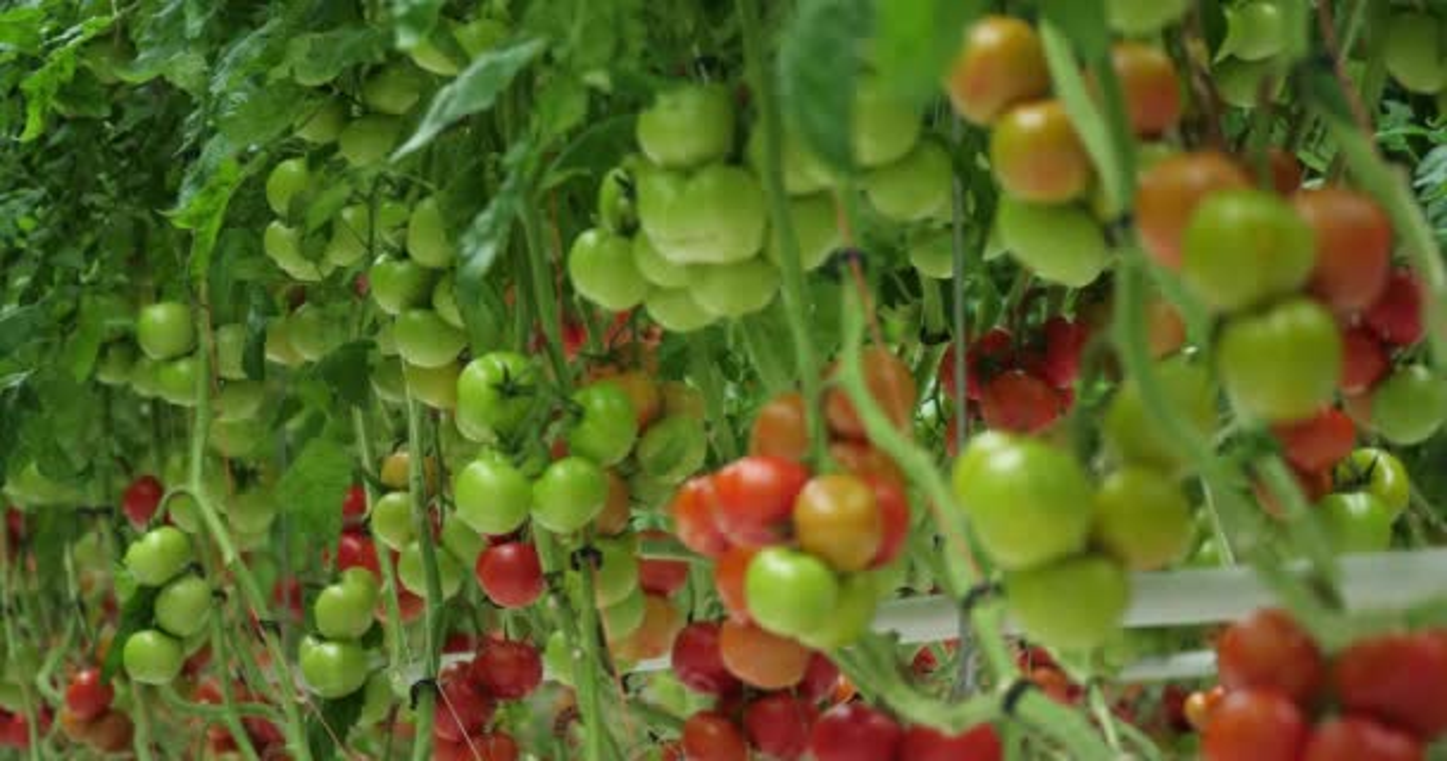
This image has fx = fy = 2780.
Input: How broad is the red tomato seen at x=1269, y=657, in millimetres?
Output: I'd say 60 millimetres.
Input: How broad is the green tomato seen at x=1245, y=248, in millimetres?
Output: I'd say 70 millimetres.
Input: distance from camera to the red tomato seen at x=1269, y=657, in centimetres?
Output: The depth is 150.0 centimetres.
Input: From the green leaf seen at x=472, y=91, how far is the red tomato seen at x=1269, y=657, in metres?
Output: Estimated: 0.671 metres.
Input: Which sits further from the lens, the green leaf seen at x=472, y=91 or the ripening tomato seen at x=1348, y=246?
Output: It's the green leaf.
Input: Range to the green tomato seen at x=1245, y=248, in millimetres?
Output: Depth: 1427 millimetres.
